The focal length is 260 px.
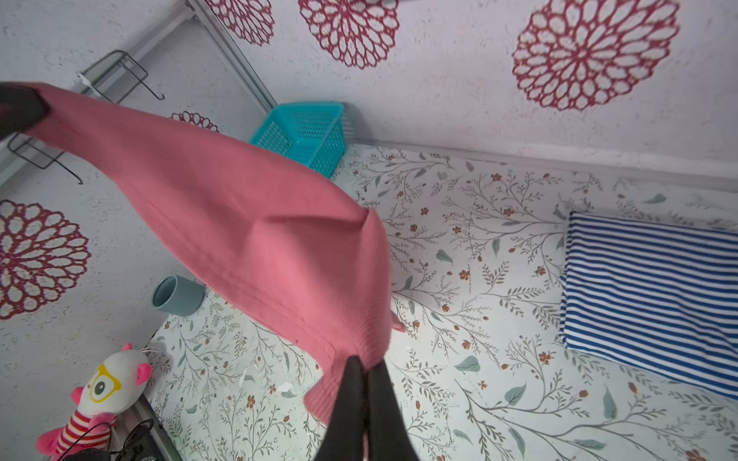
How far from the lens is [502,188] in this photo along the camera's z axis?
1.575 feet

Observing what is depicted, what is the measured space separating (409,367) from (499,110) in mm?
449

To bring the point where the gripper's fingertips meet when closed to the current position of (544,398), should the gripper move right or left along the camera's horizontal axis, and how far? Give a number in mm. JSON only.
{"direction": "right", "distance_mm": 225}

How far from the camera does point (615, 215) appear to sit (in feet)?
1.29

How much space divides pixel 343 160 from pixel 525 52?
0.43m

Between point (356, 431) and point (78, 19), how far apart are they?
765mm

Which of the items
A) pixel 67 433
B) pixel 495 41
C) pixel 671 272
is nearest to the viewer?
pixel 671 272

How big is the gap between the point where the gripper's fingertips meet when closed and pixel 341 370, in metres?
0.04

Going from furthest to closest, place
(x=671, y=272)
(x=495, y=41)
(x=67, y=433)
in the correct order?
1. (x=67, y=433)
2. (x=495, y=41)
3. (x=671, y=272)

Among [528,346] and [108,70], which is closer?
[528,346]

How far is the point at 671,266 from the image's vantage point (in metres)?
0.33

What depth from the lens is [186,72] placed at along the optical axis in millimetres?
609

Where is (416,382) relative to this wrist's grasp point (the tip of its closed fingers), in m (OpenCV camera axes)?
(0.074, 0.169, 0.287)

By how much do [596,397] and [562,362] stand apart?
0.04 m

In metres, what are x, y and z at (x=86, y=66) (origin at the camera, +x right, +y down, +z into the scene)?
(-0.529, -0.279, 0.485)

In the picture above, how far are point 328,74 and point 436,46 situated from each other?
26.2cm

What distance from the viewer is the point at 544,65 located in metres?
0.39

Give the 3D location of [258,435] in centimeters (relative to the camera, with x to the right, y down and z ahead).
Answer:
(-18.1, 32.9, 42.8)

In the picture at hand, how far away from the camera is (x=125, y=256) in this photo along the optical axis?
1.973 ft

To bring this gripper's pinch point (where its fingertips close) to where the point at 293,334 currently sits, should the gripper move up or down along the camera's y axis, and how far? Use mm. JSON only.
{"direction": "down", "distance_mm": 22}

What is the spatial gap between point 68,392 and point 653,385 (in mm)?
1049

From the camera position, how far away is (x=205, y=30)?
2.014 feet

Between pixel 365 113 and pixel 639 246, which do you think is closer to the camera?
pixel 639 246

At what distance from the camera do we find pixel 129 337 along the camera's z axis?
64.3cm

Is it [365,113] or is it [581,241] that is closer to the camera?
[581,241]

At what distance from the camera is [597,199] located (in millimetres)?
412

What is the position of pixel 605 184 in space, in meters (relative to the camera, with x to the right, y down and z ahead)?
(0.387, -0.060, 0.417)
